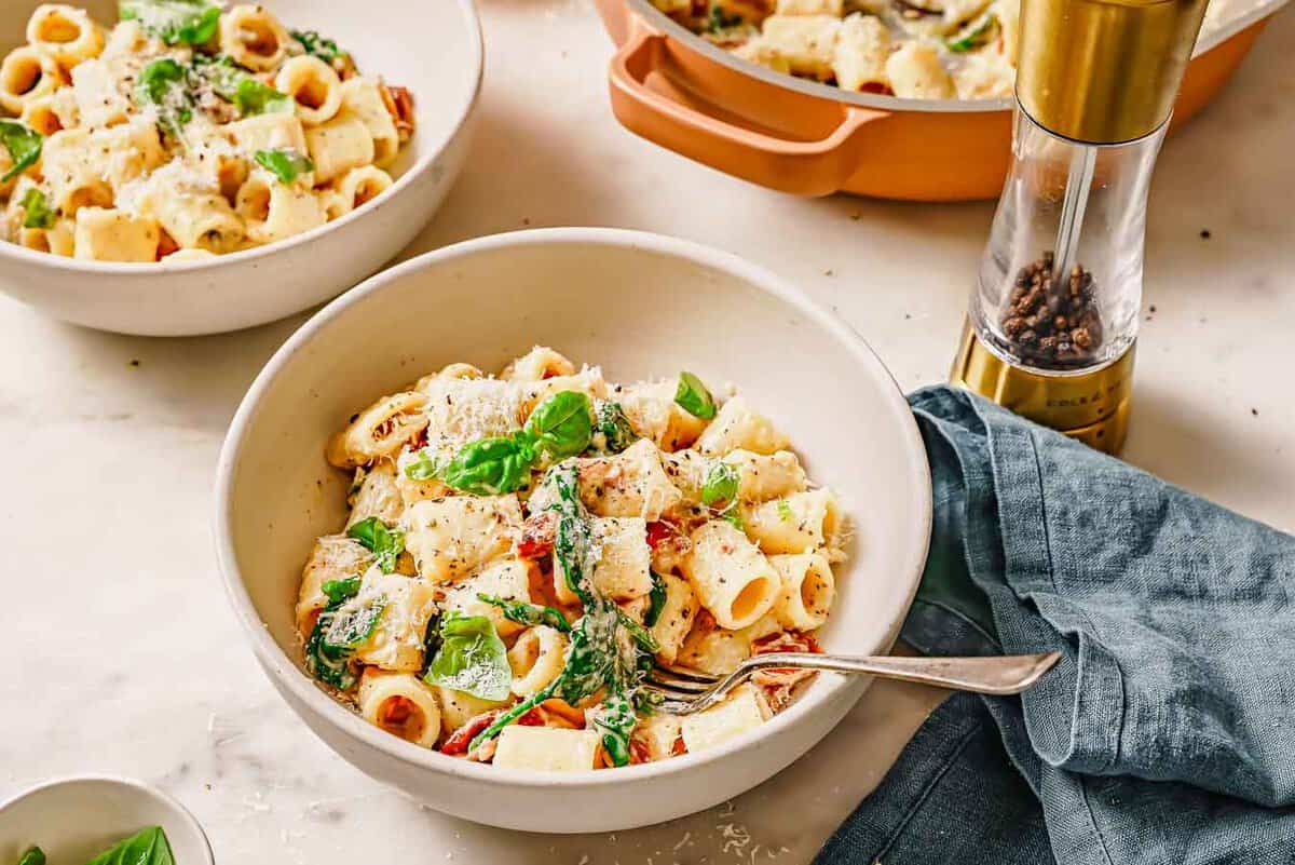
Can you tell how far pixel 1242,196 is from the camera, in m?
0.845 metres
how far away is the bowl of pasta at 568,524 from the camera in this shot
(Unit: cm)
66.5 centimetres
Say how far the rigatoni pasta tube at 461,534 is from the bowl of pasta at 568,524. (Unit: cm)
3.3 centimetres
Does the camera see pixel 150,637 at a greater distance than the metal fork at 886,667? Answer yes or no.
yes
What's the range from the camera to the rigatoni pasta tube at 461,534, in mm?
671 millimetres
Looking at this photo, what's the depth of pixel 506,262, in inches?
29.1 inches
